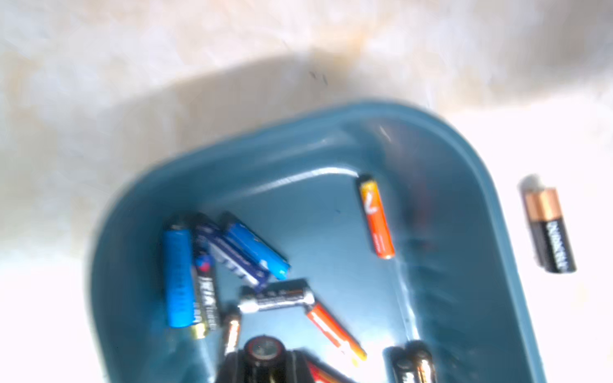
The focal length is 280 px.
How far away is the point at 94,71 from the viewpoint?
0.516 feet

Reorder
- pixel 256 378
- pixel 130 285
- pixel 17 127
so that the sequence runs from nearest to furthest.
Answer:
pixel 256 378
pixel 130 285
pixel 17 127

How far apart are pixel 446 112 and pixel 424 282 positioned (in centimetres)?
9.9

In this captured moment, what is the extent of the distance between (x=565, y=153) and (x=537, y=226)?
0.157 ft

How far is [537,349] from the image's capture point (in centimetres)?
12.0

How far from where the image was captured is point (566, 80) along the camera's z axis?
0.201 m

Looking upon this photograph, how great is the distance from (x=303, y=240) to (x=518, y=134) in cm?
14.9

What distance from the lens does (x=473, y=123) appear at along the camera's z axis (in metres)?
0.191

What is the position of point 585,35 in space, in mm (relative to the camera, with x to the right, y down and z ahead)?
(172, -90, 204)

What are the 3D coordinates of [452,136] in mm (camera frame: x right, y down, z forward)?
(55, -19, 117)

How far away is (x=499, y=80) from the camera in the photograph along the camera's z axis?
19.5cm

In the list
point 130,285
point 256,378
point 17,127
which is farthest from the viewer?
point 17,127

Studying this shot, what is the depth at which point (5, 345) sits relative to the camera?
143 mm

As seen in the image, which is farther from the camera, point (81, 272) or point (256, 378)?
point (81, 272)

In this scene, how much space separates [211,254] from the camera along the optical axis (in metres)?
0.155

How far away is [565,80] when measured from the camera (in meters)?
0.201

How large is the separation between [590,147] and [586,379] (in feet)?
0.452

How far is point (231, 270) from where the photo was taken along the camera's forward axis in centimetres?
15.4

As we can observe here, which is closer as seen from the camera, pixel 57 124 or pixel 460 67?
pixel 57 124

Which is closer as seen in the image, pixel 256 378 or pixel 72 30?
pixel 256 378

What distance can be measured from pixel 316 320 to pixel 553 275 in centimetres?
15.4

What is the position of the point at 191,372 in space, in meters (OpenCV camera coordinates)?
(-0.068, 0.100, 0.150)

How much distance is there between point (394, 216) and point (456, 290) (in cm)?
4.8
